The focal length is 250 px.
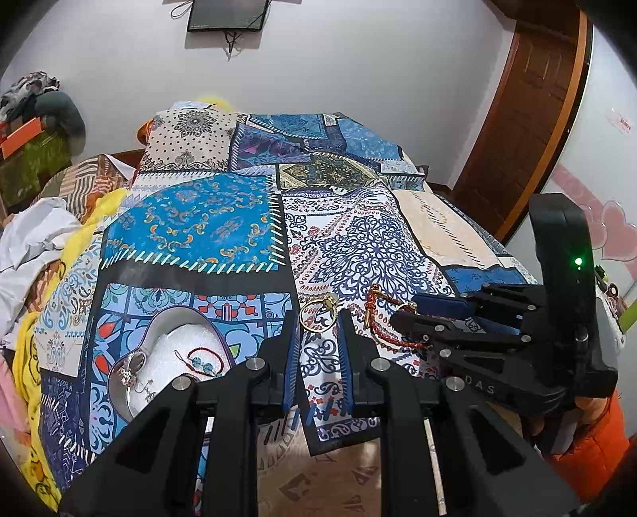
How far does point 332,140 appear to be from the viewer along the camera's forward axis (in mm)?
696

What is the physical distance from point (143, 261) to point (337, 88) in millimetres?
1496

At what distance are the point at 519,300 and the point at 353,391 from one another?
169mm

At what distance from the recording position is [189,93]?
3.270 feet

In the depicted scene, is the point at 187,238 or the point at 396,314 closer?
the point at 396,314

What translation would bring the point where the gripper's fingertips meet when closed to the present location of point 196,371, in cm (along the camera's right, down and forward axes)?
(-8.2, 4.2, 0.4)

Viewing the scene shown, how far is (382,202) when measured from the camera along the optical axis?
30.5 cm

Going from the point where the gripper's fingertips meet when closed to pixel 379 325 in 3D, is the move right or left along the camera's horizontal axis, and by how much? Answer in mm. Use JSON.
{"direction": "right", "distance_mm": 47}

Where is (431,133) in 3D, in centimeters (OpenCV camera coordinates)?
(89.9, -99.2, 163.7)

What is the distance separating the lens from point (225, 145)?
0.52 m

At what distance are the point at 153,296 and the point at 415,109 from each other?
1888mm

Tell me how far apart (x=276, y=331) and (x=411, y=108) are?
5.982 feet

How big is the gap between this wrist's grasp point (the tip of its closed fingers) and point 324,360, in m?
0.04

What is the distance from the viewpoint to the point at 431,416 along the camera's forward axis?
0.206 feet

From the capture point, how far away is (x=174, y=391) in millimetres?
59

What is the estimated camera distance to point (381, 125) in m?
1.51

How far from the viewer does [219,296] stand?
21.3 centimetres

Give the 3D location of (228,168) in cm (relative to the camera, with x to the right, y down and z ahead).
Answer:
(-20.3, -19.7, 49.7)

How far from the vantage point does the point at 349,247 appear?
0.806 feet

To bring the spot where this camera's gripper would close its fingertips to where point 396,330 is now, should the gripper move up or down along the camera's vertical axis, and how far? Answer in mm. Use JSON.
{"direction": "down", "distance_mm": 23}

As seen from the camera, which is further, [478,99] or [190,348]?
[478,99]

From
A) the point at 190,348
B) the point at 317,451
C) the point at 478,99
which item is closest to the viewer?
the point at 317,451

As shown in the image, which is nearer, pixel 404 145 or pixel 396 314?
pixel 396 314

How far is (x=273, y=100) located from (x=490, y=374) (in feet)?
5.00

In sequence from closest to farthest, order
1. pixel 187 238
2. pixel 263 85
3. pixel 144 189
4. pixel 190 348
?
pixel 190 348 < pixel 187 238 < pixel 144 189 < pixel 263 85

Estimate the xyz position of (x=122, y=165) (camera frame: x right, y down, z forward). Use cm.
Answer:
(-72.1, -33.5, 63.2)

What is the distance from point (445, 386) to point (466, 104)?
2260mm
